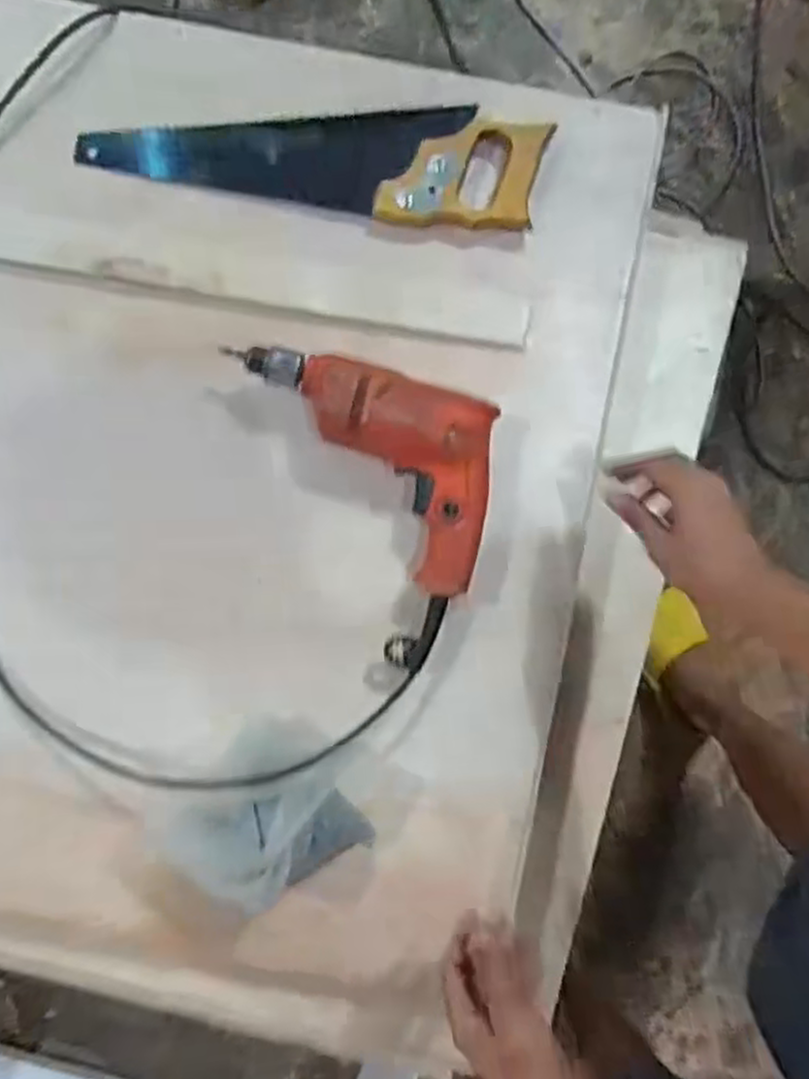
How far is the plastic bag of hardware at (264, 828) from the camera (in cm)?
61.8
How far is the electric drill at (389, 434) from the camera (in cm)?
61.8
